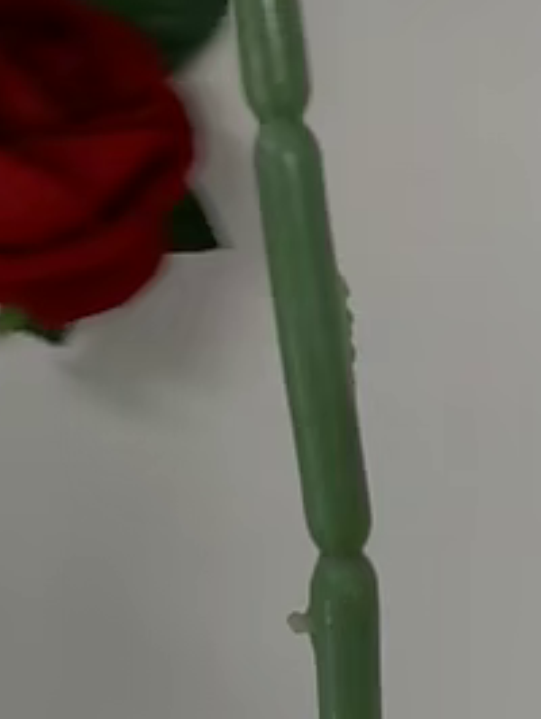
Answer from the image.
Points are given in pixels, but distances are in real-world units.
**distance from pixel (1, 120) to pixel (404, 614)? Reply in plain English.**
Just about 16.7 cm.

**In three-dimensional space, how far apart are pixel (458, 563) and pixel (304, 536)? Reply in plain English.**
It's about 4.6 cm.

**What's the distance from my viewpoint to pixel (317, 17)? Reply in plain English.**
About 29.8 cm from the camera.

**Measure pixel (239, 214) to pixel (231, 63), straight line. Reply in plain English.**
My estimate is 4.4 cm.

**Estimate the distance from the camera to pixel (231, 63). Reply in plain English.**
Depth: 31.2 cm.

**Need depth of pixel (404, 614) from the camera. Reply in plain English.**
Its depth is about 29.2 cm.

